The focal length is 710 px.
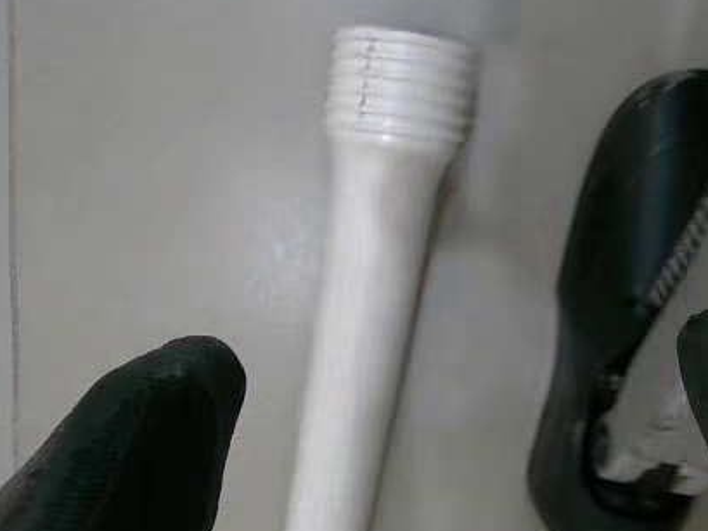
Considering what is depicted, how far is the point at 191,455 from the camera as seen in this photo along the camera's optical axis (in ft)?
0.27

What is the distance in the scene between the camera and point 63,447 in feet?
0.24

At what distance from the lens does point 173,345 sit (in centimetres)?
9.7

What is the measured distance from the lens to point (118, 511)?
6.8 cm

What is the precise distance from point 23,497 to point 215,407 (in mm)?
27

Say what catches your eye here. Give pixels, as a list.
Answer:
- white plastic table leg [366, 369]

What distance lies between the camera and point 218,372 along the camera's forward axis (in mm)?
95

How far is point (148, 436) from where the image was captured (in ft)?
0.24

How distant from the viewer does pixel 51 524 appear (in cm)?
6.4

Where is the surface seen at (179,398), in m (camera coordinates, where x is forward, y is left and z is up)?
(0.082, 0.020, -0.015)

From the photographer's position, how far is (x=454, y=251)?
0.35 metres

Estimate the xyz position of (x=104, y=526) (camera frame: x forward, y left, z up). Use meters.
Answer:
(0.066, 0.023, -0.024)

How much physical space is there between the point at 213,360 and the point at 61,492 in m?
0.03
